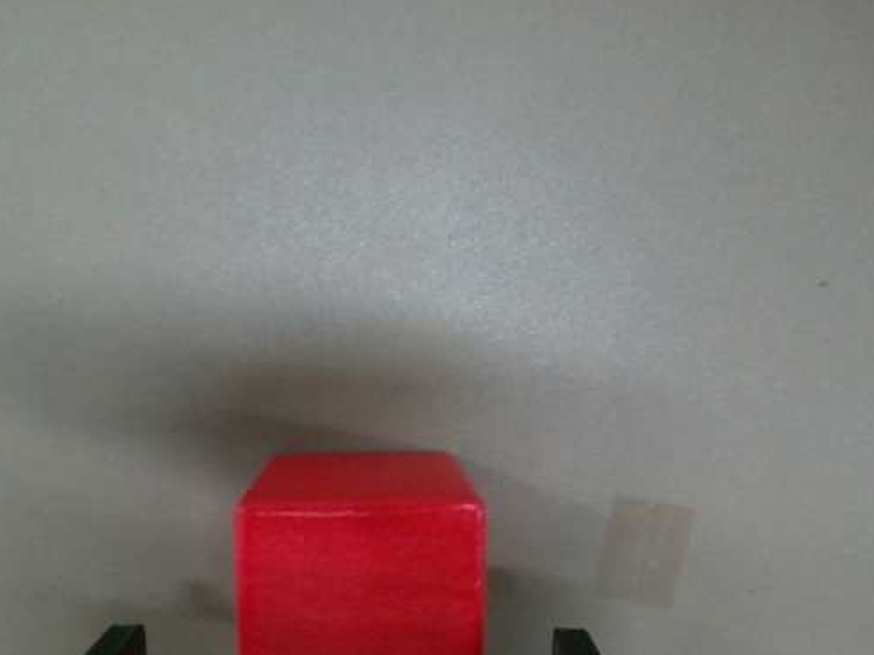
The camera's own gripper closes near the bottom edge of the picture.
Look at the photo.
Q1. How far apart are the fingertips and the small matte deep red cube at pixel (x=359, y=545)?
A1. roughly 3.8 cm

